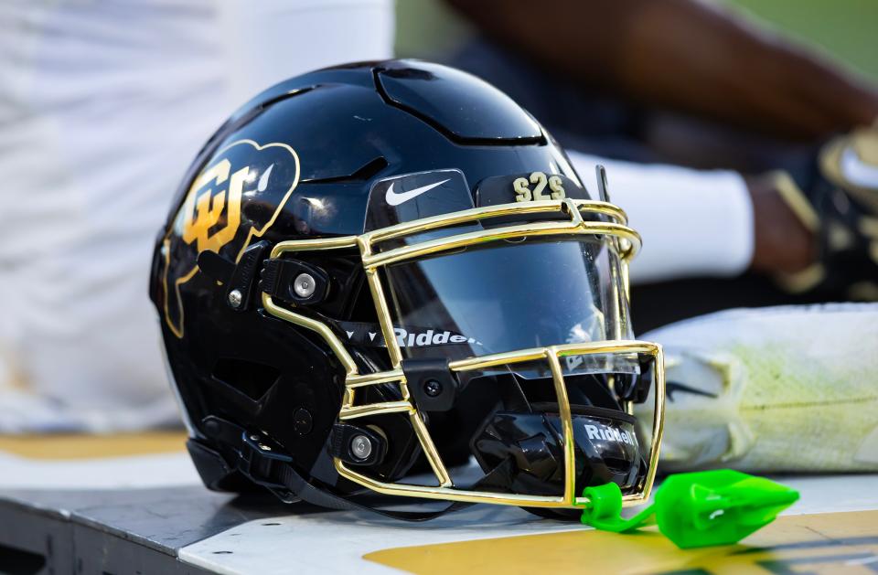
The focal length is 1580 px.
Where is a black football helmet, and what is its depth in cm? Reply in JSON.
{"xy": [402, 302], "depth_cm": 89.4}
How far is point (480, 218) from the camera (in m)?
0.883
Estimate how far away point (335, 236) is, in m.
0.915
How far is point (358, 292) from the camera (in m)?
0.917
